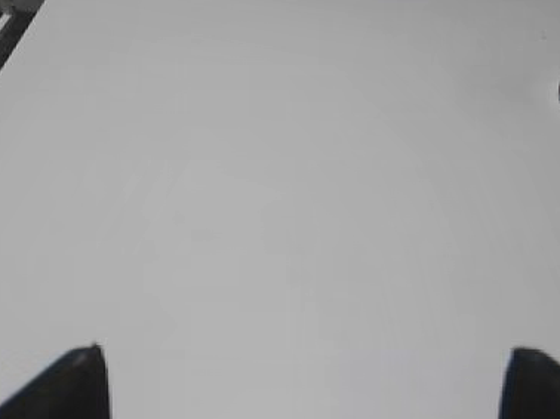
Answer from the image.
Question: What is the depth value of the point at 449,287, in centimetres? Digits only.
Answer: 43.2

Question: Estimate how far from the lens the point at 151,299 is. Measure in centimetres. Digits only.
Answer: 42.6

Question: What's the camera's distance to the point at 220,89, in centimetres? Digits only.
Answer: 56.0

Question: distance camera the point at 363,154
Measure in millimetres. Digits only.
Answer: 510

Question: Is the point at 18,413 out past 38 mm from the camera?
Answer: yes

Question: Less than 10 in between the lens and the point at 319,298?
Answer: no

